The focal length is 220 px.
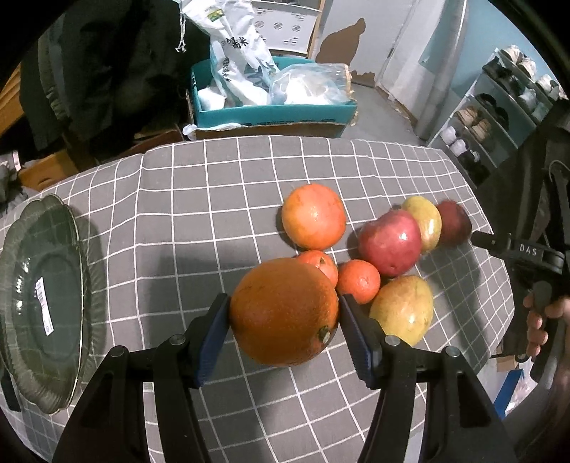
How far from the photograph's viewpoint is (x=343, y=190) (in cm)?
27.9

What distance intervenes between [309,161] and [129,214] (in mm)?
226

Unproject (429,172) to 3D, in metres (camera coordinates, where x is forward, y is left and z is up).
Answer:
(0.341, -0.283, 0.133)

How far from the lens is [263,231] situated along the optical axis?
229 mm

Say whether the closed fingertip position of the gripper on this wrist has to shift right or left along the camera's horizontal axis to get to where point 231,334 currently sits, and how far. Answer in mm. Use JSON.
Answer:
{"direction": "left", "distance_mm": 45}

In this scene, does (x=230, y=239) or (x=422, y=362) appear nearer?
(x=422, y=362)

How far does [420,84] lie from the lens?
1057mm

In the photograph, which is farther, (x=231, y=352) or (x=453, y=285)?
(x=453, y=285)

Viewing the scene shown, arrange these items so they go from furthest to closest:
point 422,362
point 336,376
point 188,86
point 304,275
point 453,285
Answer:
point 188,86 > point 453,285 > point 336,376 > point 304,275 > point 422,362

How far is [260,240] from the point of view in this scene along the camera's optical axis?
0.224m

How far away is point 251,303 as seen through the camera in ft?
0.310

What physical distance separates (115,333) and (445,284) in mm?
409

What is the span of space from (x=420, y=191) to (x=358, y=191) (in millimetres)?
142

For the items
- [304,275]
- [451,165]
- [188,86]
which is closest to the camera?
[304,275]

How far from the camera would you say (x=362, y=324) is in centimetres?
8.4

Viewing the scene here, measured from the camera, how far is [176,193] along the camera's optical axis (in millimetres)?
214

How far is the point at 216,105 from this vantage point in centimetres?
38.1

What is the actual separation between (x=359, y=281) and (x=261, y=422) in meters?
0.158

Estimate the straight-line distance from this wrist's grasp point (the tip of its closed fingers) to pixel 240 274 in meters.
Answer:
0.083

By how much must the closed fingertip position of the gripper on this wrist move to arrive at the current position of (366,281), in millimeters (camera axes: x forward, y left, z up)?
(60, -77, -3)

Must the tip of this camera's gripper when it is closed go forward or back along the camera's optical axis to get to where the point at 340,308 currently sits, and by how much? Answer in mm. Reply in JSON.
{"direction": "back", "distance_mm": 24}

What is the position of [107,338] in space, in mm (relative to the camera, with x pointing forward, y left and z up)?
(139, 165, -91)

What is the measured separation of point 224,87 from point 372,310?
477 millimetres

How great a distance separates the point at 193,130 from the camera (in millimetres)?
346

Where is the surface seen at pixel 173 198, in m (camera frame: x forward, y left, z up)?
(0.210, 0.118, 0.044)

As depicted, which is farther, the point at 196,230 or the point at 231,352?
the point at 196,230

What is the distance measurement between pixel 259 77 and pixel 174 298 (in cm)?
44.6
